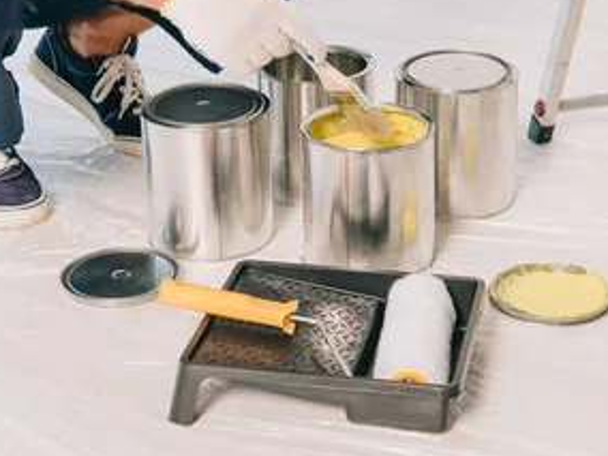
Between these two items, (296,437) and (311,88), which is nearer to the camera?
(296,437)

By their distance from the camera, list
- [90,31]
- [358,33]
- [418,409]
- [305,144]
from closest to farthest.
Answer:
[418,409] → [305,144] → [90,31] → [358,33]

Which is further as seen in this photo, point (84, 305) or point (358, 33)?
point (358, 33)

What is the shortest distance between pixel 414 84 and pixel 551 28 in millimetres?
851

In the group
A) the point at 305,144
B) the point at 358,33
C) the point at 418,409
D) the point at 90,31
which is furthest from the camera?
the point at 358,33

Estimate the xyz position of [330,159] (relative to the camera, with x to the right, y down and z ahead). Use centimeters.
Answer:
(3, -9, 172)

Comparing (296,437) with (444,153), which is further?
(444,153)

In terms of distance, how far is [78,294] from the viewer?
1769mm

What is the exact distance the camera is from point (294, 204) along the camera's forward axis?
205cm

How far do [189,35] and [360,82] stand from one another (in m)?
0.36

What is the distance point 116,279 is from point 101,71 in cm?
48

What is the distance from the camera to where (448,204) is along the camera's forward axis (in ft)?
6.40

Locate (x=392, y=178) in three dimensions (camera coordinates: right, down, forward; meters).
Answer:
(0.12, -0.06, 1.72)

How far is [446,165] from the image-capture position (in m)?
1.93

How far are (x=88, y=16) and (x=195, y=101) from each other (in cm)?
36

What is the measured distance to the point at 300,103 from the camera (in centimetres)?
199

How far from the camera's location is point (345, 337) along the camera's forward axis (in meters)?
1.56

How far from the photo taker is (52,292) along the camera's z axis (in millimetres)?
1793

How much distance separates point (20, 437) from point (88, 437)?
8cm

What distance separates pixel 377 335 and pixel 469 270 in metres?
0.28

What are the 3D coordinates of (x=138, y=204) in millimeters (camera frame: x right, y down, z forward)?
(-255, -36, 2045)

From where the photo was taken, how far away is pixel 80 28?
217 cm

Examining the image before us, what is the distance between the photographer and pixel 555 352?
162cm
